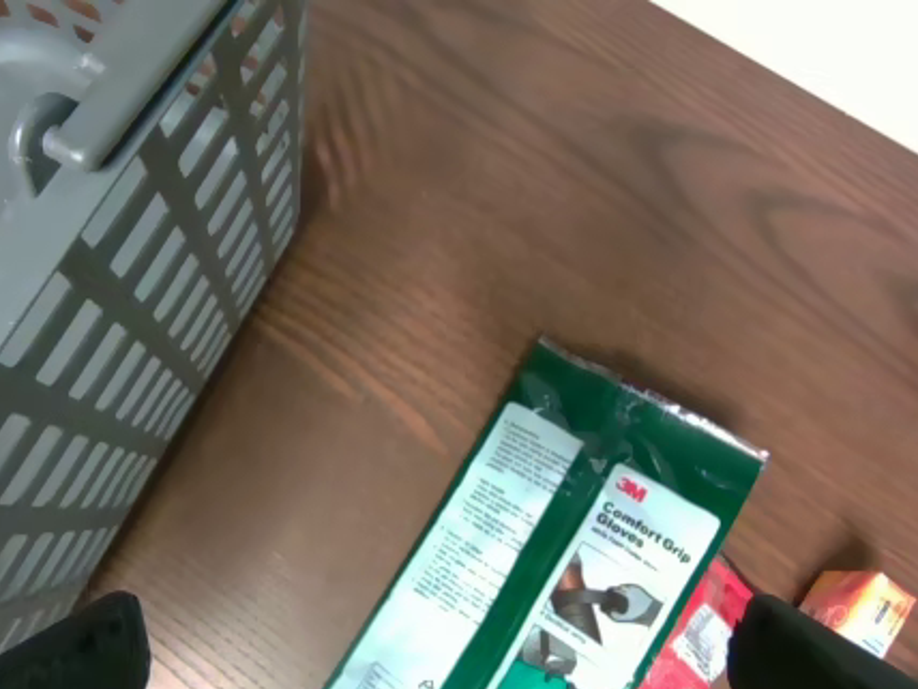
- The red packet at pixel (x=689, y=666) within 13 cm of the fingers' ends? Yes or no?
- No
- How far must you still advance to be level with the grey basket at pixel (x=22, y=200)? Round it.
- 0.10 m
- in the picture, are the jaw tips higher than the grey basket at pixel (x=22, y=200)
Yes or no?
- No
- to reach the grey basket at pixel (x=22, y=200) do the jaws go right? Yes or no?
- No
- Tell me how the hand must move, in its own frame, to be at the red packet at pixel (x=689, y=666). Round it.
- Right 0.13 m, then down 0.21 m, then forward 0.19 m
